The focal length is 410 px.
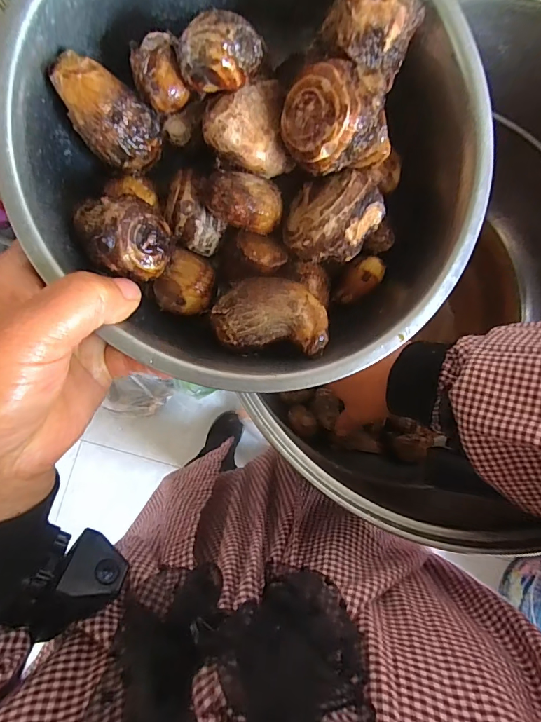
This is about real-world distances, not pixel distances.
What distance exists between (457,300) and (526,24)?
0.253 m

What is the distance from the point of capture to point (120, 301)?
159 mm

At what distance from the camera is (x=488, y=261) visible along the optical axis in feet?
1.530

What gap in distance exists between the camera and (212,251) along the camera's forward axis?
0.207 m

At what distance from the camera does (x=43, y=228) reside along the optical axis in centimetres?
16.0

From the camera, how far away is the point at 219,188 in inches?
6.81

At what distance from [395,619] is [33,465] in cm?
19.1

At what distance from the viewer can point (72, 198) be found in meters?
0.190

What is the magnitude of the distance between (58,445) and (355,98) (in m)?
0.181

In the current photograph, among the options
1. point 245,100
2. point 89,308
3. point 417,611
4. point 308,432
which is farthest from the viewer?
point 308,432

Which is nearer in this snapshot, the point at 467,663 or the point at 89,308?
the point at 89,308

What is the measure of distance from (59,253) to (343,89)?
12.9 centimetres

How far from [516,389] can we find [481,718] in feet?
0.496

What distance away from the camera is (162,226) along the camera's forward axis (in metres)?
0.180

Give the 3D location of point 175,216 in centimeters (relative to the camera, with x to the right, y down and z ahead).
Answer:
(-4.5, -6.8, 19.2)

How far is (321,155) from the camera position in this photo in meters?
0.170

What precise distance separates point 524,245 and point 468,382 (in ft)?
1.001

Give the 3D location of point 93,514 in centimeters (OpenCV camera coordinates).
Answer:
(-48.4, 42.1, 111.2)

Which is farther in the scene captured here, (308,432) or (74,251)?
(308,432)

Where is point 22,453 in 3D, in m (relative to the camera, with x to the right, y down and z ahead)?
(-0.093, 0.035, 0.152)

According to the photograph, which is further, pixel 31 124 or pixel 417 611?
pixel 417 611

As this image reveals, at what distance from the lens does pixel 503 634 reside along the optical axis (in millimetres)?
218

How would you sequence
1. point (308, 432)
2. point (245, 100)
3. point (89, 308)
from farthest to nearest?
point (308, 432) > point (245, 100) > point (89, 308)
